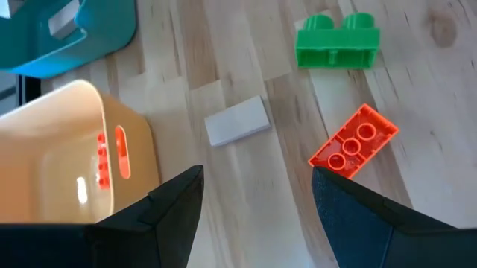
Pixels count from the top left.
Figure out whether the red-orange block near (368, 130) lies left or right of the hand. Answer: right
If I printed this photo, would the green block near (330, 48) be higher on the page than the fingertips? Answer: yes
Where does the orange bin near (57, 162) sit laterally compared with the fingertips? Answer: left 249mm
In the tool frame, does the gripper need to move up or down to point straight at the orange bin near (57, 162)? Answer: down
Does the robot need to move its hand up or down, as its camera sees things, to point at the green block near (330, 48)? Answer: up
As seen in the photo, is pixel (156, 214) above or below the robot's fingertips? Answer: below
